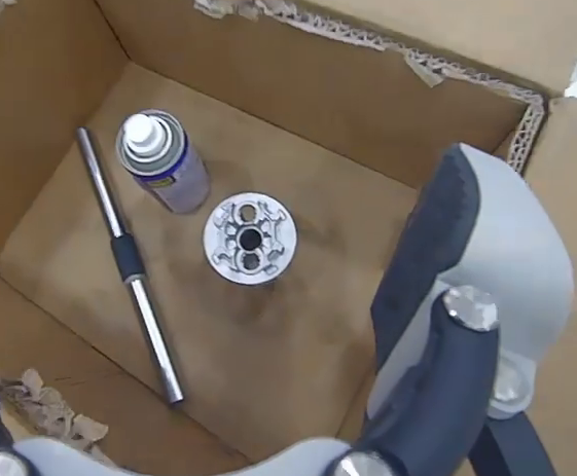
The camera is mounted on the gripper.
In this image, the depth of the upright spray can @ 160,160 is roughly 287 mm.
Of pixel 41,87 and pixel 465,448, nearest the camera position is pixel 465,448.
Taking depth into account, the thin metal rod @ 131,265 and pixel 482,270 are 316 mm apart.
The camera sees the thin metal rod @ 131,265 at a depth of 368 mm.
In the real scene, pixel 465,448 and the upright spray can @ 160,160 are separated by 242 mm, point to point.
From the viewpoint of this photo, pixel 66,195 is 392 mm away.
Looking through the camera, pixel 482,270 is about 87 mm away.
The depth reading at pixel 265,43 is 281 mm.
